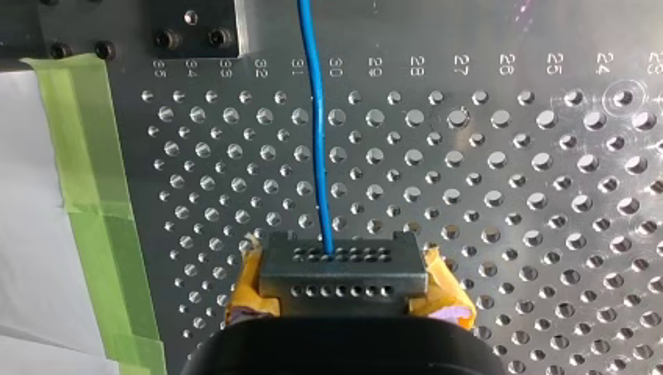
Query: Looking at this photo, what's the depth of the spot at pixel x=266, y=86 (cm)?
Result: 24.7 cm.
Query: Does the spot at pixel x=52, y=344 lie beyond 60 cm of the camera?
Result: No.
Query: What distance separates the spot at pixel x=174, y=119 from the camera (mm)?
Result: 268 mm.
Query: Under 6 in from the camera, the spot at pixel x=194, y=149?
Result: No.
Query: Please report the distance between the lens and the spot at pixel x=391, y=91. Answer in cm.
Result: 23.2 cm.
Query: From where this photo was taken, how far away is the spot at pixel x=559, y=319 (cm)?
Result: 25.1 cm.
